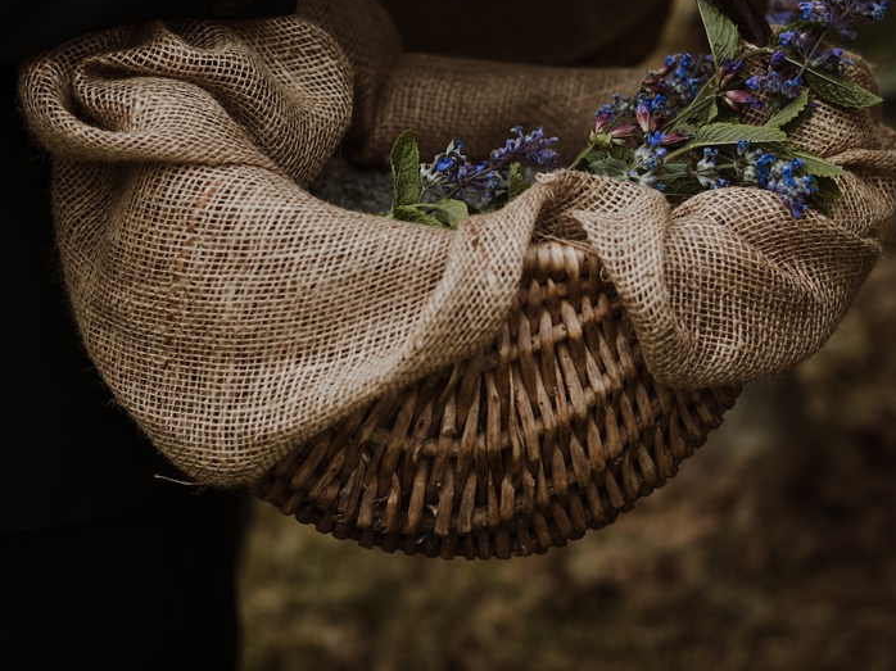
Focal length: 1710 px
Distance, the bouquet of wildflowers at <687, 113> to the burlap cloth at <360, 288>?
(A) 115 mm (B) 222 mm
B
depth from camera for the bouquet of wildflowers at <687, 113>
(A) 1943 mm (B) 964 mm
B
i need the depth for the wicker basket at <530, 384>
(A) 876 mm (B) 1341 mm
A
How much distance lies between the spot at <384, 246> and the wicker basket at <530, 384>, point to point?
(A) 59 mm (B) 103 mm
B
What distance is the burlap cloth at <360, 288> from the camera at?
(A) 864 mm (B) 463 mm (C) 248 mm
A
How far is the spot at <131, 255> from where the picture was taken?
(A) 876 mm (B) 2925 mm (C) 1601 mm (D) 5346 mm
A
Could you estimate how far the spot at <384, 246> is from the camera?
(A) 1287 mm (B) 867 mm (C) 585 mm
B
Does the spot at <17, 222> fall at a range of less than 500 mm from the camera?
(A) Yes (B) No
B
